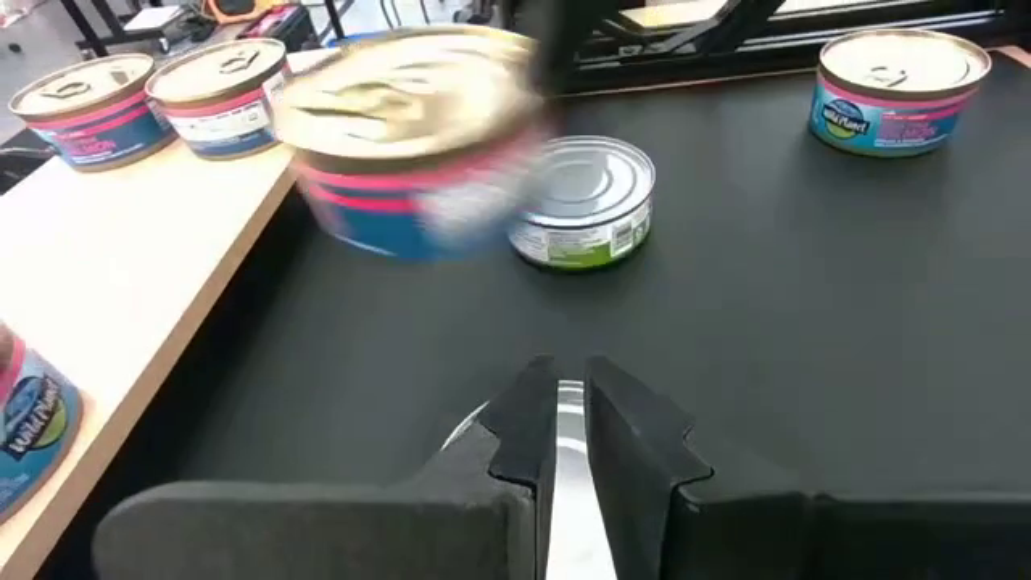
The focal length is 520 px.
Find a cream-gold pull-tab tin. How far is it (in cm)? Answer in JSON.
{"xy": [409, 123], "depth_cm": 14.6}
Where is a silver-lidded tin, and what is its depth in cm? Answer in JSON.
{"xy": [585, 226], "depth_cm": 26.0}
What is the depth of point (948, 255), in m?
0.253
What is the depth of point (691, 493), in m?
0.056
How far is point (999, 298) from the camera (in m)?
0.231
